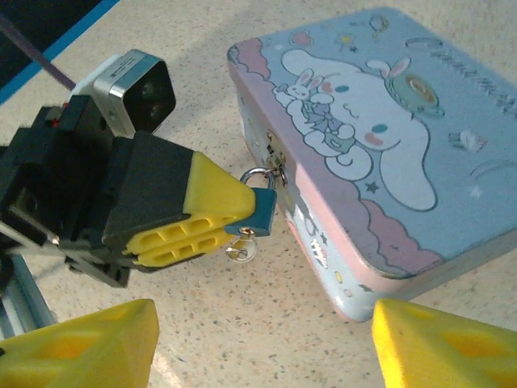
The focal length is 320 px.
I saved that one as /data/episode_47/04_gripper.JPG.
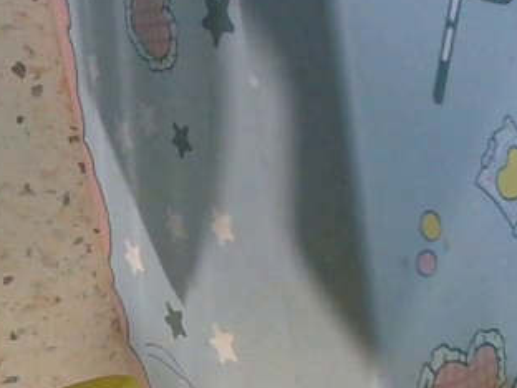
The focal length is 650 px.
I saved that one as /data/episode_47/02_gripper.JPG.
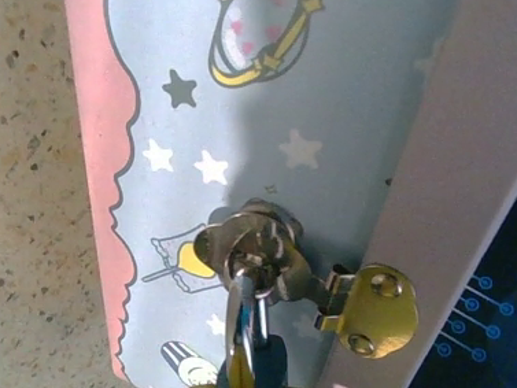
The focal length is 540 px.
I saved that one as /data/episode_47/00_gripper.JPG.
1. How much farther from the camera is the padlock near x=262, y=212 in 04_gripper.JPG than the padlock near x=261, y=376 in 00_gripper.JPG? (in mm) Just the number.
83
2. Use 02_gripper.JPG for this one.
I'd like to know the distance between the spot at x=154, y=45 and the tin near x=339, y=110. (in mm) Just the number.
36
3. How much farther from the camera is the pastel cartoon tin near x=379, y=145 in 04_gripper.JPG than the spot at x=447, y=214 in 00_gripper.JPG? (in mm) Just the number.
79
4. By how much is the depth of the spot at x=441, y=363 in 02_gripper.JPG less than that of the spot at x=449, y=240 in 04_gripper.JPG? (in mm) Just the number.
48
